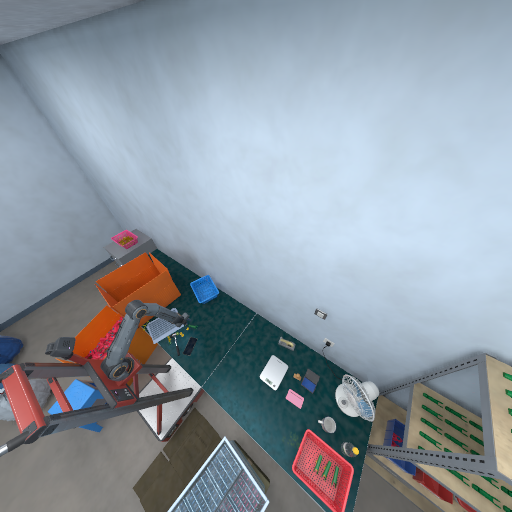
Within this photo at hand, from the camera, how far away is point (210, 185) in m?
1.240

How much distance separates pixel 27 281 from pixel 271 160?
403.0 centimetres

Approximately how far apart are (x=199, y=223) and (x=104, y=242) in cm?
285.5

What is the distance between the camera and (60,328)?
274.5 centimetres

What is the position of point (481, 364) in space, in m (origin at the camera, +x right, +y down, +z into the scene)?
(0.976, 0.470, 0.809)

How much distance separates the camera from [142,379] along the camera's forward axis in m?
2.262

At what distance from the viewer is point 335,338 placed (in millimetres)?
1495

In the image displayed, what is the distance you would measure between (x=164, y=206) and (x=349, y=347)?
2.071 meters

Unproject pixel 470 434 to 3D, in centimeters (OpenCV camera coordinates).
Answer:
(116.7, 97.1, 101.7)

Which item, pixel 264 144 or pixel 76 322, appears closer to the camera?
pixel 264 144

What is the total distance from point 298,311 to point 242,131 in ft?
4.369

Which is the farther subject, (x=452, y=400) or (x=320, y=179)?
(x=452, y=400)

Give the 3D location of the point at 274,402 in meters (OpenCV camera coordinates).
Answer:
(0.146, 1.155, 1.474)

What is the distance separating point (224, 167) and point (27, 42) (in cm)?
206.2

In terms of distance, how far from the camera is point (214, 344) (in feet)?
5.880

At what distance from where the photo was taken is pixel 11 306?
2.738 meters

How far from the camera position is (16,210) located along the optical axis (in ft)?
7.925

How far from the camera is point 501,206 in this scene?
21.08 inches

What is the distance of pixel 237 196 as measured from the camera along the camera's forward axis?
1153 mm

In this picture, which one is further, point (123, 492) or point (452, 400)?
point (123, 492)

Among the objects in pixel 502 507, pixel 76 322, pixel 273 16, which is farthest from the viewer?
pixel 76 322

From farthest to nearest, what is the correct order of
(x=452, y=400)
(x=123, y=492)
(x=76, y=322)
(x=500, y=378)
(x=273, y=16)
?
(x=76, y=322) → (x=123, y=492) → (x=452, y=400) → (x=500, y=378) → (x=273, y=16)

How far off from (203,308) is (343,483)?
5.440ft
